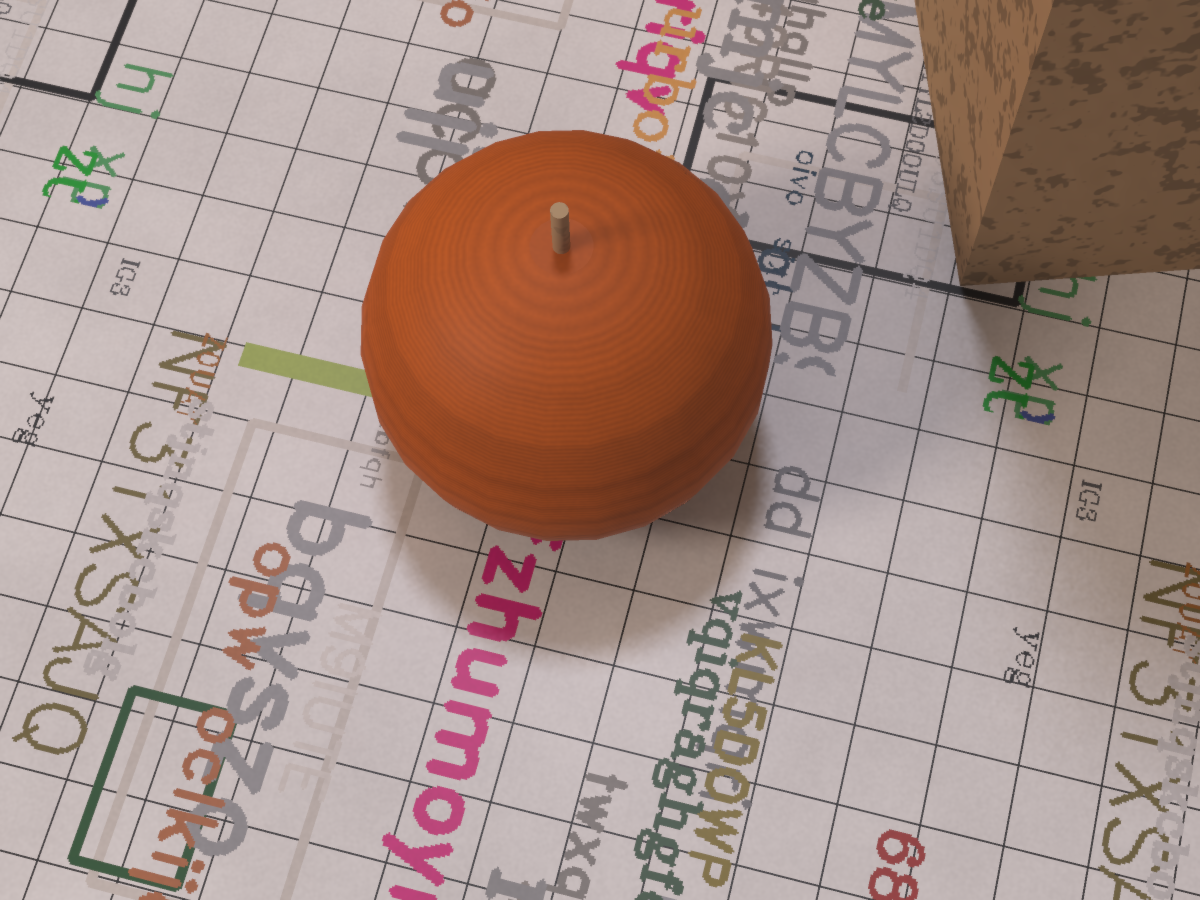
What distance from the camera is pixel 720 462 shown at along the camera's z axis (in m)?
0.31

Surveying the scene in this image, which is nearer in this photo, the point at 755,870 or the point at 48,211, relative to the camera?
the point at 755,870

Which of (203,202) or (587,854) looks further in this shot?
(203,202)

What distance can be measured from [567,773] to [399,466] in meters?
0.06

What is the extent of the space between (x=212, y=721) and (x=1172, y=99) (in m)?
0.17

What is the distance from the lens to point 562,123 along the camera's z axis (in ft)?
1.18

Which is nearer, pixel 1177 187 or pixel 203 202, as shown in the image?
pixel 1177 187

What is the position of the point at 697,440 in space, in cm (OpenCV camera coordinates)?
(1.4, -0.1, 29.4)

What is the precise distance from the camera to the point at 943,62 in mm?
348

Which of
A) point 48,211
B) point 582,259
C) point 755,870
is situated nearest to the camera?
point 582,259

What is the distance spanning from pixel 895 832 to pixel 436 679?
0.07m

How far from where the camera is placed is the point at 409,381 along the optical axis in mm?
293

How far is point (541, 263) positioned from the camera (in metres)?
0.29

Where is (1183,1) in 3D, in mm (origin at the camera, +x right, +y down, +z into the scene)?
(78, -60, 274)

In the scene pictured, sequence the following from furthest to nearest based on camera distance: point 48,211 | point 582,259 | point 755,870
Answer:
1. point 48,211
2. point 755,870
3. point 582,259

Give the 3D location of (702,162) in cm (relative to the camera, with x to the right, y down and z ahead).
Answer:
(1.8, -5.0, 35.8)

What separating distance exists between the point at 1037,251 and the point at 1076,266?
1.0cm

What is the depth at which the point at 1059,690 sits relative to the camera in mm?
321

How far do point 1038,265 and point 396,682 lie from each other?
126mm

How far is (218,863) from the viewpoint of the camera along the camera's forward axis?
312mm

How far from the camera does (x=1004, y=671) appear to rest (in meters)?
0.32

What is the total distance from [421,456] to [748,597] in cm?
6.1

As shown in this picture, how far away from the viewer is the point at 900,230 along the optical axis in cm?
35.2
